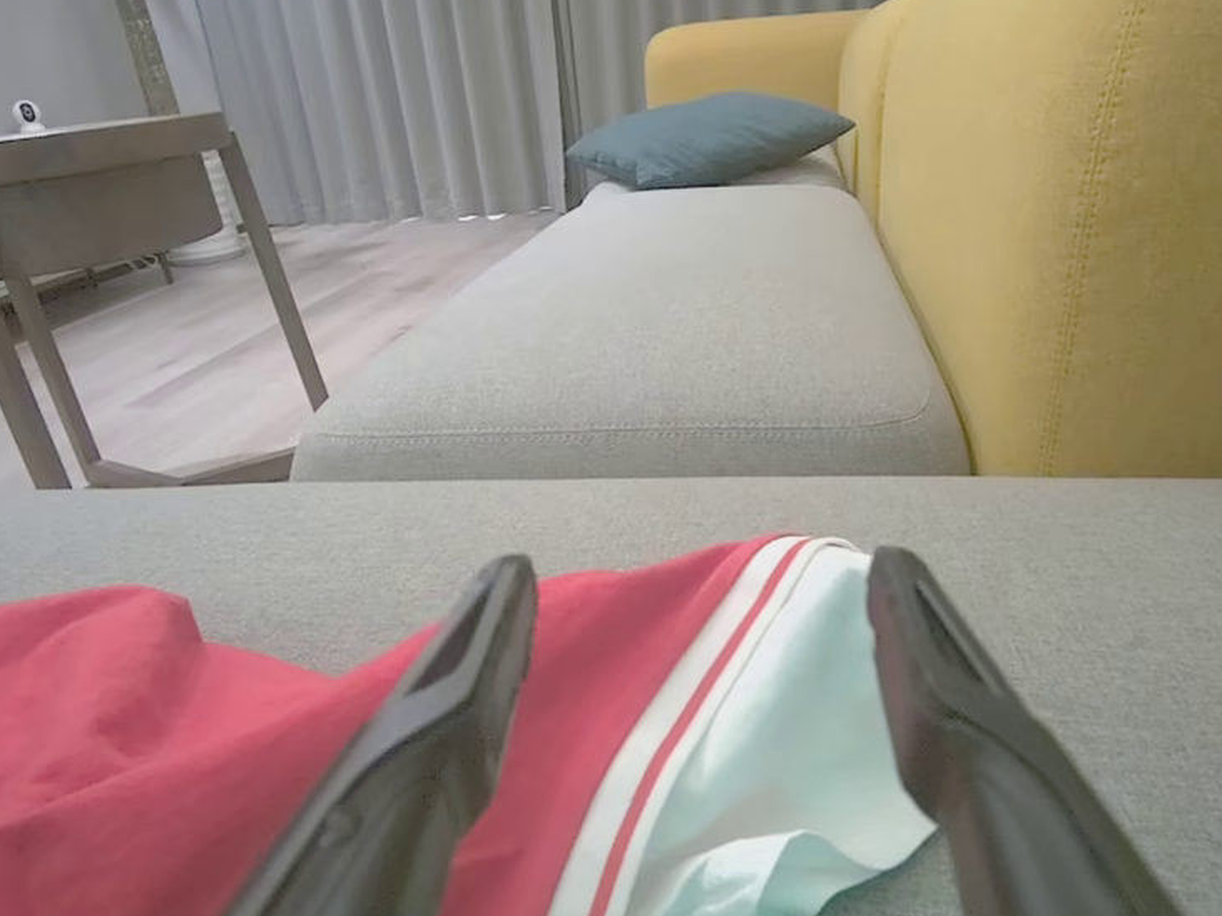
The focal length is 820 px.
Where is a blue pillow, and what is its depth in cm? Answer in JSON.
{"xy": [729, 134], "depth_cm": 163.3}
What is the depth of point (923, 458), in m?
0.626
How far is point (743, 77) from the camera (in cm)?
259.2
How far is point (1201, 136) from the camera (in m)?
0.441
